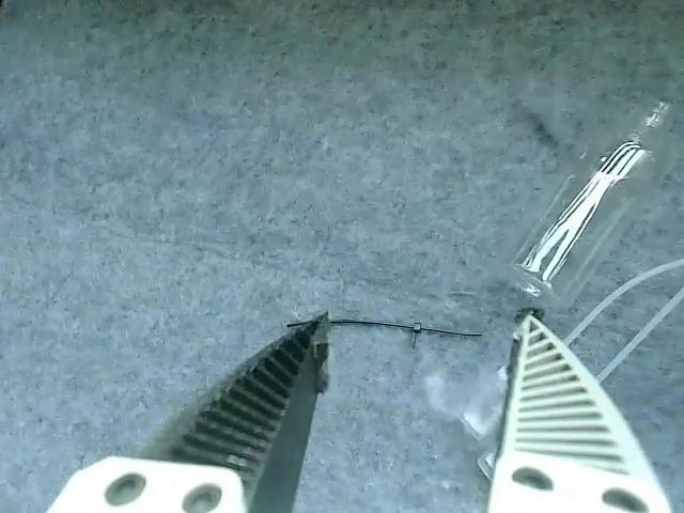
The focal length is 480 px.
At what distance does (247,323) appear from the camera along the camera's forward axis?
0.29 meters

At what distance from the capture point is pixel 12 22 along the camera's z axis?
37.2cm

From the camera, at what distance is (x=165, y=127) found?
32.5 centimetres

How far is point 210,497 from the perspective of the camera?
0.07 metres

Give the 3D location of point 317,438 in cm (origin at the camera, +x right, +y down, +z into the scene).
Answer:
(-1.3, 10.2, 27.1)

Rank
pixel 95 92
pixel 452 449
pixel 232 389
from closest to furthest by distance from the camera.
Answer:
pixel 232 389 < pixel 452 449 < pixel 95 92

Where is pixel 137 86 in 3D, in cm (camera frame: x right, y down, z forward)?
(-14.1, -11.8, 33.5)

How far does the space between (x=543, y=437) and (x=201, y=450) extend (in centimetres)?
5.9

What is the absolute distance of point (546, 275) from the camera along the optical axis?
0.26m

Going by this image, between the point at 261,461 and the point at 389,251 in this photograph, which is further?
the point at 389,251

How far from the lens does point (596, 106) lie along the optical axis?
0.867ft

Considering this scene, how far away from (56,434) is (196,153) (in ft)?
0.66

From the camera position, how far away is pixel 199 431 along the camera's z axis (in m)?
0.09

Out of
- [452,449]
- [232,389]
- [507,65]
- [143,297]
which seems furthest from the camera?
[143,297]

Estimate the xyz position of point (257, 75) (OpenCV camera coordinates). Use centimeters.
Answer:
(-5.5, -11.8, 31.6)

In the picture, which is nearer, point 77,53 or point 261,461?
point 261,461

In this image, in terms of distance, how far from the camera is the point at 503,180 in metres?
0.27

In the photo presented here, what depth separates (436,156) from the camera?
28.0 cm

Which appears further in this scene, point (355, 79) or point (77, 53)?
point (77, 53)

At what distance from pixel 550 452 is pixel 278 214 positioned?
0.775 ft

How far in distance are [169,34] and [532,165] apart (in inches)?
10.11

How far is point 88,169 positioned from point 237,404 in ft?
0.98

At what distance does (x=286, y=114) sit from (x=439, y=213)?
0.381ft
